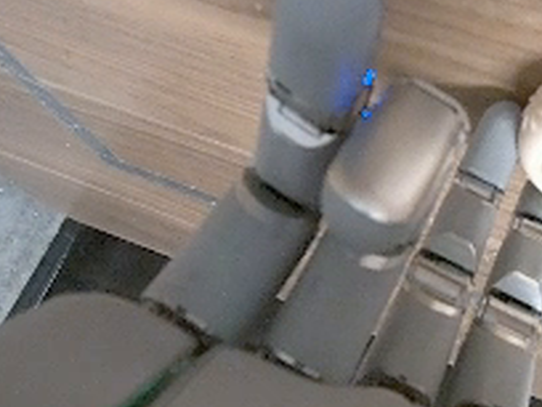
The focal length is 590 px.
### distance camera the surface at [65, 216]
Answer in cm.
70.9 cm.

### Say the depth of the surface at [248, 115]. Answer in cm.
25.7 cm.

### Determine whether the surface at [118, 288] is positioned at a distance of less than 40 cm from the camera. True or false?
False.

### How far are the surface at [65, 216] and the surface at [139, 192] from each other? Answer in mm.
283 mm.

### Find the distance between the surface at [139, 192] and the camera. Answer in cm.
45.4 cm.

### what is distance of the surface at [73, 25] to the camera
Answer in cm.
26.2 cm.

